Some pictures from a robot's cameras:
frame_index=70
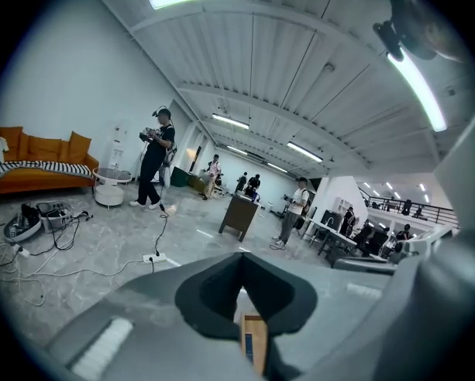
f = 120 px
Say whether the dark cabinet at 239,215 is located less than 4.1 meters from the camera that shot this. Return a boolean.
true
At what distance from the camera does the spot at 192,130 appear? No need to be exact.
about 4.0 meters
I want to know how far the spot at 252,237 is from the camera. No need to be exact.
about 2.4 meters
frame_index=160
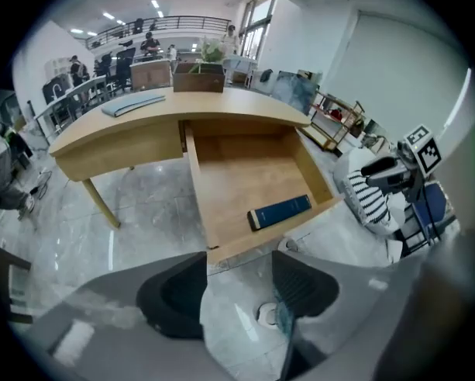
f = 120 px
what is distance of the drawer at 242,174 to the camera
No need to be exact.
about 0.3 meters
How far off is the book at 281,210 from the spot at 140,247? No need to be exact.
about 0.6 meters
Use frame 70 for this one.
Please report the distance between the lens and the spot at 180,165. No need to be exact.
about 4.3 meters
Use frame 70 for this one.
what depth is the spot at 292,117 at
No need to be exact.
about 2.2 meters
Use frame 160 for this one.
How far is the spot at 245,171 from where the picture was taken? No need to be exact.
about 0.3 meters
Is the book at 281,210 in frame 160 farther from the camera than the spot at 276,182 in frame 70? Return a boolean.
false
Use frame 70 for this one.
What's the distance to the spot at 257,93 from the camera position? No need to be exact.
about 2.0 meters
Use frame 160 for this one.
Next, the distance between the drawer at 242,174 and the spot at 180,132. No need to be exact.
about 0.2 meters
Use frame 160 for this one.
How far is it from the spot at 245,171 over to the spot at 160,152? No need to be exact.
about 0.2 meters
